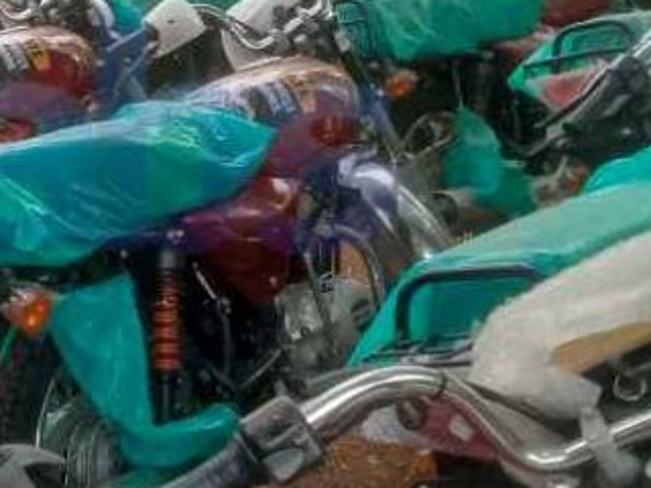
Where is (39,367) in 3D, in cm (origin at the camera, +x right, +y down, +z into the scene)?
(-53, 23, 322)

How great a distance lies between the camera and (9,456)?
2.27 meters

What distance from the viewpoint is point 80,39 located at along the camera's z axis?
15.9ft

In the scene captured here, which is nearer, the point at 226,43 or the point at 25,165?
the point at 25,165

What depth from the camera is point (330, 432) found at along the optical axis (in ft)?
5.47

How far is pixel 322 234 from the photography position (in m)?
3.88

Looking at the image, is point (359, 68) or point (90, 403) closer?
point (90, 403)

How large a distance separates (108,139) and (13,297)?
0.39 metres

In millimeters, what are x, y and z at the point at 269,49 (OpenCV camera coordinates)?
(-147, -510, 4585)

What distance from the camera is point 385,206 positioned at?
398cm

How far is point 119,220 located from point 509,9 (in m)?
2.53

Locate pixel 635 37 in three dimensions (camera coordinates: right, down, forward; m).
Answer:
(0.74, -0.50, 4.37)

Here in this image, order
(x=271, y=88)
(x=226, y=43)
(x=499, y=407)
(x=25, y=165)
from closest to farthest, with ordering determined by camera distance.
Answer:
(x=499, y=407) → (x=25, y=165) → (x=271, y=88) → (x=226, y=43)

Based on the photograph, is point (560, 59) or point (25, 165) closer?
point (25, 165)

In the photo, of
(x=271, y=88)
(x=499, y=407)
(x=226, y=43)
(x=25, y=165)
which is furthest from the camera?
(x=226, y=43)

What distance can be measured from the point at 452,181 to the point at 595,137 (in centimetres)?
162

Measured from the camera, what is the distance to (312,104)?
13.0ft

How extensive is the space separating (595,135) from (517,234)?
49.5 inches

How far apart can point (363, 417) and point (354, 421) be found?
4 cm

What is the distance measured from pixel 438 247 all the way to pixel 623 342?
2.11m

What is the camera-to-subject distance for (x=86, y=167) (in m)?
3.11

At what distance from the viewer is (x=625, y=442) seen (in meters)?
1.82

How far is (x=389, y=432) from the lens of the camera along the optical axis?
80.1 inches
